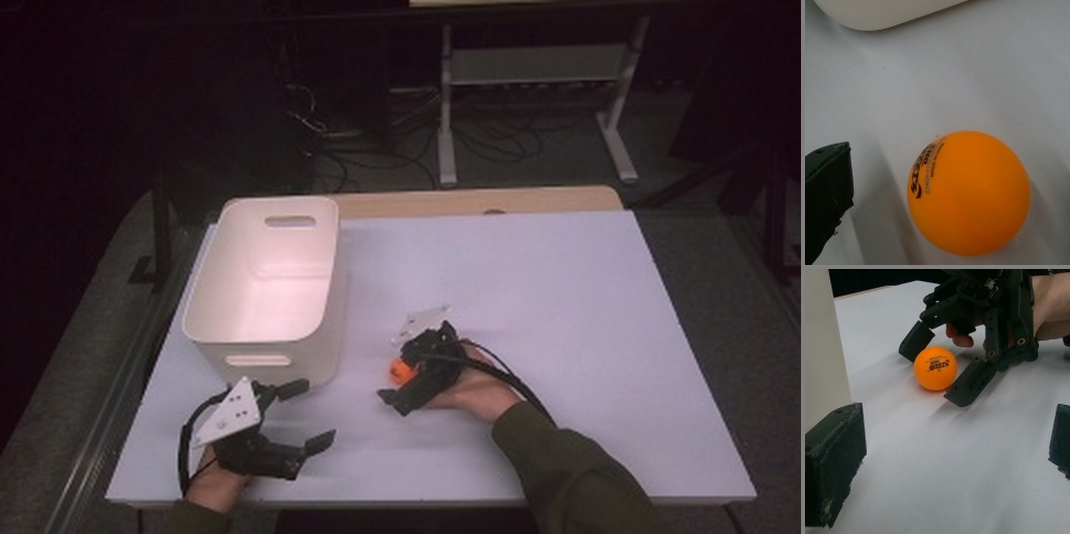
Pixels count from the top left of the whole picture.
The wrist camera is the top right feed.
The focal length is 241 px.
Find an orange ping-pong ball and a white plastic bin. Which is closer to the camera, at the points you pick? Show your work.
Orange ping-pong ball: pixel (967, 193), depth: about 6.5 cm
White plastic bin: pixel (877, 11), depth: about 12.6 cm
Compare the depths: 6.5 < 12.6
Closer to the camera: orange ping-pong ball
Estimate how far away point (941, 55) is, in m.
0.136
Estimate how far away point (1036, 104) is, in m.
0.120
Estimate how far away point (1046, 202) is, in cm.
9.8
